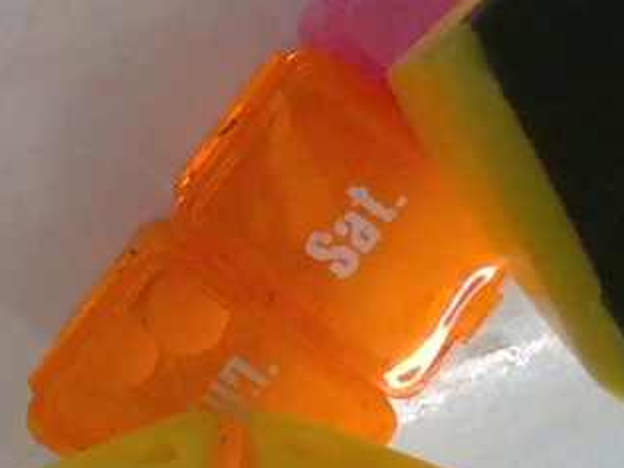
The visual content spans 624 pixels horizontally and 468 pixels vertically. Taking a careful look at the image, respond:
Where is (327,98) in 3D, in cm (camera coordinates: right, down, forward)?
(0.2, -1.6, 9.3)

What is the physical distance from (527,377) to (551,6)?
0.294 ft

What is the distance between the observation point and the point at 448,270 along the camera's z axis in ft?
0.326

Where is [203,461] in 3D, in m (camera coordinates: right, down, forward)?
(-0.010, 0.021, 0.074)

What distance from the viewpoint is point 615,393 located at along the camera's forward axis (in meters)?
0.068

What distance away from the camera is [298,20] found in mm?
110

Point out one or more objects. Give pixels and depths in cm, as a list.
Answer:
- containers (317,219): 9.5 cm

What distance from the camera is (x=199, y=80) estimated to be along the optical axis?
108mm

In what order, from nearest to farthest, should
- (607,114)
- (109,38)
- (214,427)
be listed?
(607,114)
(214,427)
(109,38)

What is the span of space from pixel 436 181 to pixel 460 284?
0.045 feet

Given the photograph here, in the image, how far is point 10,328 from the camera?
0.356ft

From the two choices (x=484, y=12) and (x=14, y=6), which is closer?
(x=484, y=12)

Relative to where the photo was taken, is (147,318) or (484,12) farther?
(147,318)

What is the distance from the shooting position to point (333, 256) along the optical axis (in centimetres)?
9.6

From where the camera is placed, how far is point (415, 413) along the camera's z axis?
12.4 cm

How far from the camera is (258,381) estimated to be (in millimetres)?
97
